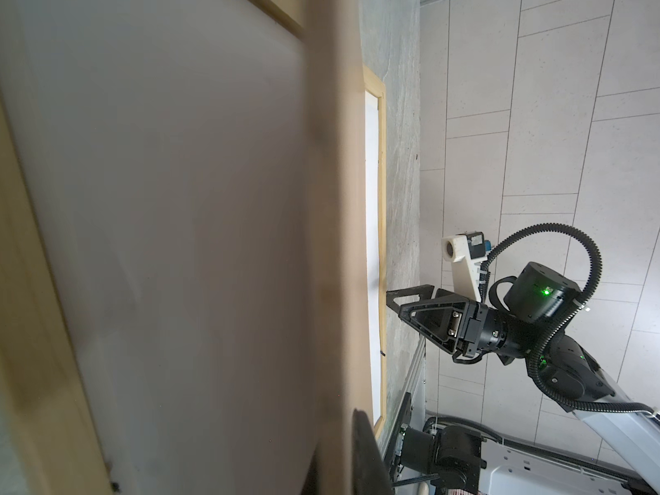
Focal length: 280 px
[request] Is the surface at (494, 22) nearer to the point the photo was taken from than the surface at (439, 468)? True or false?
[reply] false
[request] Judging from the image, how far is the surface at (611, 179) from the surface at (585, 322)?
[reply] I'd say 29.8 cm.
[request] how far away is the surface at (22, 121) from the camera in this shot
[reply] It's 9.2 cm away.
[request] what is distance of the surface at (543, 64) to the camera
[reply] Approximately 53.3 cm.
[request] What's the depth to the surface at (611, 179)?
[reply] About 52.5 cm.
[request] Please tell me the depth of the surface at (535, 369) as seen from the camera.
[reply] 35.5 cm from the camera.
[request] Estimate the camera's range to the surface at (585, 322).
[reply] It's about 60.2 cm away.
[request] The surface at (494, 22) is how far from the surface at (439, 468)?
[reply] Just about 79.0 cm.
